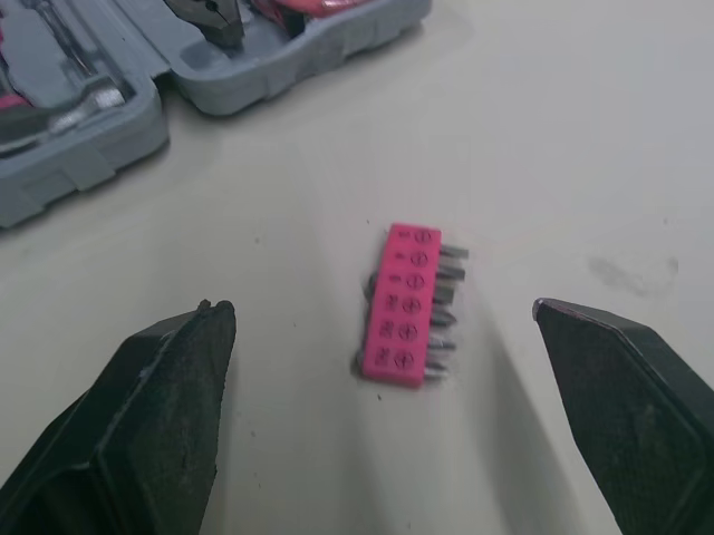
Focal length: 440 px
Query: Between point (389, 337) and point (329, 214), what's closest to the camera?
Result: Between point (389, 337) and point (329, 214), the lens is nearest to point (389, 337).
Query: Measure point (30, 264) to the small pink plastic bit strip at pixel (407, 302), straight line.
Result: A straight line from point (30, 264) to the small pink plastic bit strip at pixel (407, 302) would be 0.119 m long.
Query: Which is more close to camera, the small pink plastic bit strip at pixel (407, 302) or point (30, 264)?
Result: Measured from the camera, the closer of the small pink plastic bit strip at pixel (407, 302) and point (30, 264) is the small pink plastic bit strip at pixel (407, 302).
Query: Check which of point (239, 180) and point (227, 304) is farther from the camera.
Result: Out of point (239, 180) and point (227, 304), the one further from the camera is point (239, 180).
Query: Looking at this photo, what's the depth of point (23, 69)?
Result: Looking through the camera, point (23, 69) is about 0.166 m away.
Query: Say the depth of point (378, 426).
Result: In this image, the depth of point (378, 426) is roughly 0.105 m.
